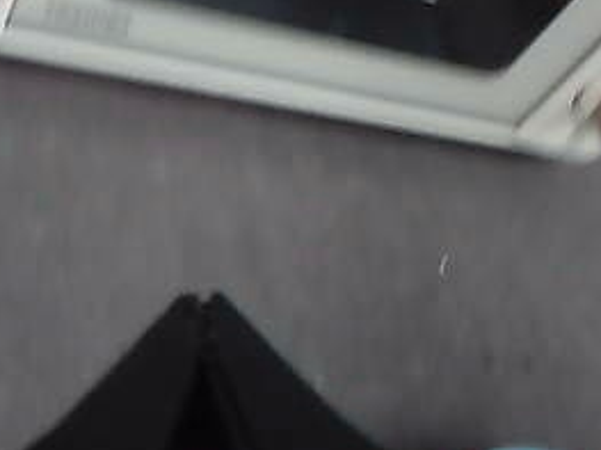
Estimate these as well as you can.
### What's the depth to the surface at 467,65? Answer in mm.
The surface at 467,65 sits about 535 mm away.

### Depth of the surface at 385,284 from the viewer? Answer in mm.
Roughly 523 mm.

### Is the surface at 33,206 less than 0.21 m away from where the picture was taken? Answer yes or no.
no

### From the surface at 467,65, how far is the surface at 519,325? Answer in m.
0.136 m

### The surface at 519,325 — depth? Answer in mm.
551 mm or so.

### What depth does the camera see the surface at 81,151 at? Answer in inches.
18.9 in.

